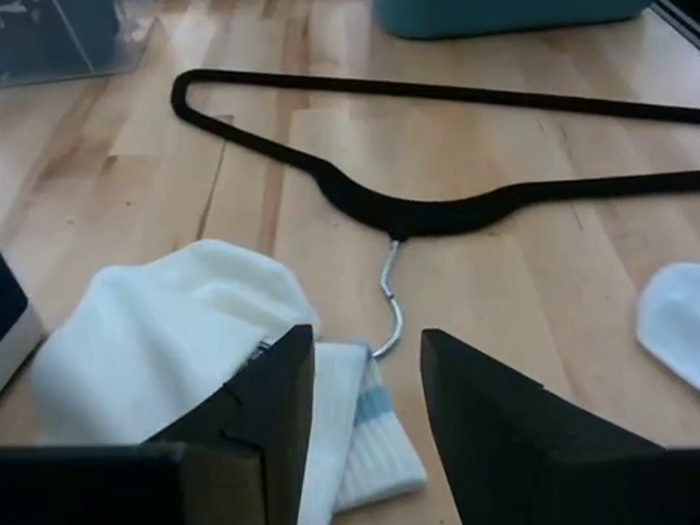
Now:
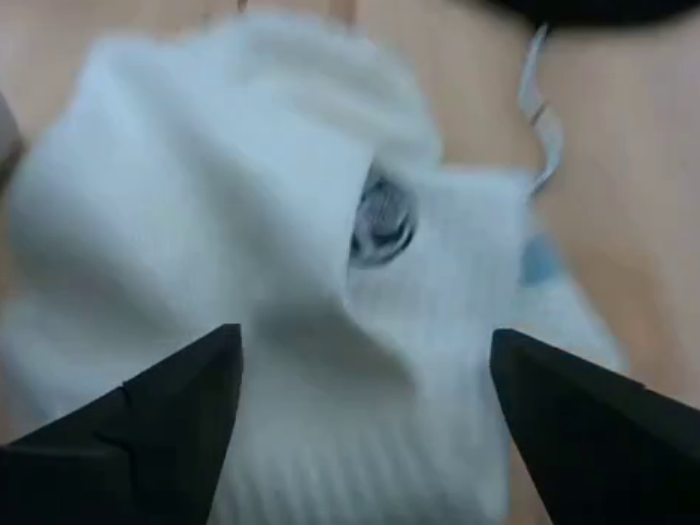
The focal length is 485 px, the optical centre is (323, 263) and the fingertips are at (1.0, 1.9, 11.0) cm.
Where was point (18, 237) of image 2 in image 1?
[34, 399]
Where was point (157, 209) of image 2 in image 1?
[114, 380]
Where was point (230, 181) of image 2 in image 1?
[164, 355]
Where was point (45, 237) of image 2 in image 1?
[46, 402]
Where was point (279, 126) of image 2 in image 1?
[198, 322]
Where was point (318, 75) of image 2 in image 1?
[236, 280]
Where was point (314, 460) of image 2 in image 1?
out of view
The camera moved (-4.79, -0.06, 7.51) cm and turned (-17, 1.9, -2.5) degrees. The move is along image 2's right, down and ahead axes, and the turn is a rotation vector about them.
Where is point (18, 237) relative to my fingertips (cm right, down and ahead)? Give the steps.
In image 1: (34, 399)
Lens distortion: small
Corrected for the turn = (34, 399) rotated by (17, -1.9, 2.5) degrees = (20, 240)
Parallax in y = 240 - 237 = 3 px, too small to triangulate
Estimated depth: about 11.6 cm
Right of the camera = (x - centre x) * depth / focal length = (18 - 323) * 11.6 / 485 = -7.3 cm
Down from the camera = (y - centre y) * depth / focal length = (237 - 263) * 11.6 / 485 = -0.6 cm
From the fingertips = (right, down, depth) - fingertips = (-7.3, -0.6, 11.6) - (1.0, 1.9, 11.0) = (-8.3, -2.5, 0.6) cm
Would closing now pinch that exact spot? no
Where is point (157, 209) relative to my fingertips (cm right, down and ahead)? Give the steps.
In image 1: (114, 380)
Lens distortion: small
Corrected for the turn = (114, 380) rotated by (17, -1.9, 2.5) degrees = (98, 225)
Parallax in x = 98 - 157 = -59 px
Pixels from centre = 98 - 323 = -225 px
Depth = (focal length * move right - pixels from centre * move ahead) / parallax = (485 * (-4.79) - (-225) * 7.51) / (-59) = (-2323.15 - (-1689.75)) / (-59) = -633.4 / (-59) = 10.7 cm
Right of the camera = (x - centre x) * depth / focal length = (157 - 323) * 10.7 / 485 = -3.7 cm
Down from the camera = (y - centre y) * depth / focal length = (209 - 263) * 10.7 / 485 = -1.2 cm
From the fingertips = (right, down, depth) - fingertips = (-3.7, -1.2, 10.7) - (1.0, 1.9, 11.0) = (-4.7, -3.1, -0.3) cm
Would closing now pinch that exact spot? no
